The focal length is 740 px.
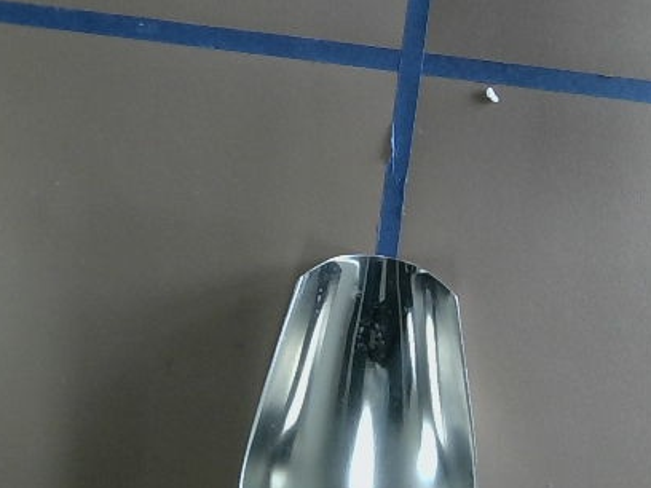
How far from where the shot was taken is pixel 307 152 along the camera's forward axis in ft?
1.105

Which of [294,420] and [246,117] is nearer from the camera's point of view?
[294,420]

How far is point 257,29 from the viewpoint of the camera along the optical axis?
338 mm

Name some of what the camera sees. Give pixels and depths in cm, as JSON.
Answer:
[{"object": "empty shiny metal scoop", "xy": [358, 476], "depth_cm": 30.2}]

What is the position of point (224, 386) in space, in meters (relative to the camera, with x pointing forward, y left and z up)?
(0.340, 0.046, -0.066)

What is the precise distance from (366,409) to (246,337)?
0.222ft

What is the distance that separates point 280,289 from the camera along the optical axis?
338 millimetres

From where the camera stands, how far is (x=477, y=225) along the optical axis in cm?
33.3

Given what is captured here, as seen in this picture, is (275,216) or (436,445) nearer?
(436,445)

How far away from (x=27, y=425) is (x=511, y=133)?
0.258 m

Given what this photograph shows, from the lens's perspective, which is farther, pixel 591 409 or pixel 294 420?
pixel 591 409

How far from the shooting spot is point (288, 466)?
0.304 metres

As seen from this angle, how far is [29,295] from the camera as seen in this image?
344 millimetres

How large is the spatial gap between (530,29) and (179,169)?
6.73 inches

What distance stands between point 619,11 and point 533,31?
0.040m

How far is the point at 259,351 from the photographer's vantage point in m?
0.339

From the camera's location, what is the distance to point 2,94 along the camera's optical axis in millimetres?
344

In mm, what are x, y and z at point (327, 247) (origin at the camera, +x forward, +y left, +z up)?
(337, -1, -2)
